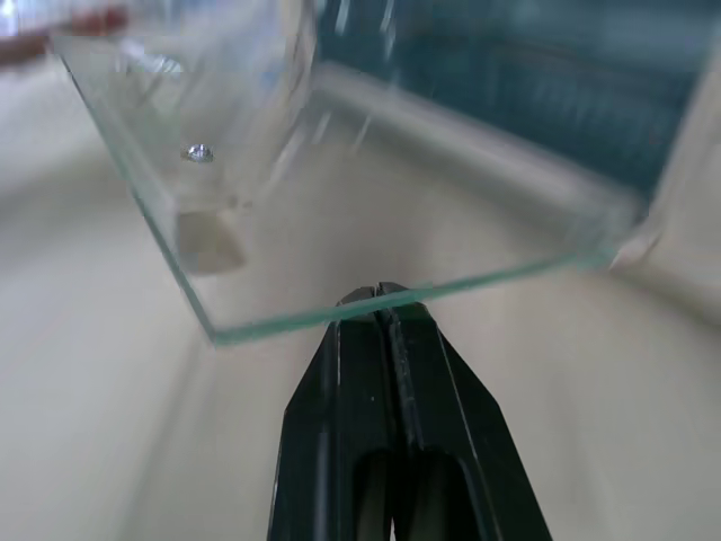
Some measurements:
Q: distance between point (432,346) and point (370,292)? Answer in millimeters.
approximately 19 mm
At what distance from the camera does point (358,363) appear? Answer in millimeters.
approximately 66 mm
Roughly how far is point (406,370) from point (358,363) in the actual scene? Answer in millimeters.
approximately 7 mm
